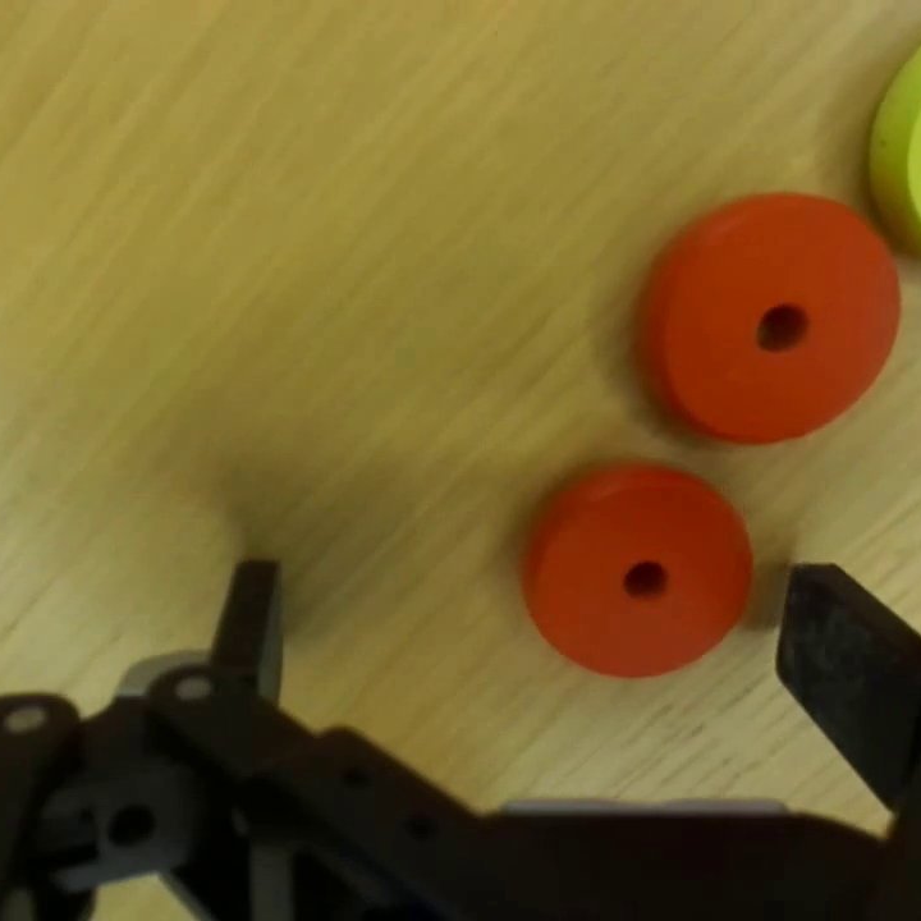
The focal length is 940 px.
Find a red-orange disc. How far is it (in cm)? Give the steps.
Position in the image: (636, 551)
Opposite edges: (523, 570), (751, 570)
Size in pixels = 751 - 523 = 228 px
Actual size ≈ 3.7 cm
Depth = focal length * actual size / size in pixels = 940 * 3.7 / 228 = 15.3 cm
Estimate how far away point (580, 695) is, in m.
0.172
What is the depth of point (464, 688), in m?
0.170
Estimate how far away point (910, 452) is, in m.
0.156
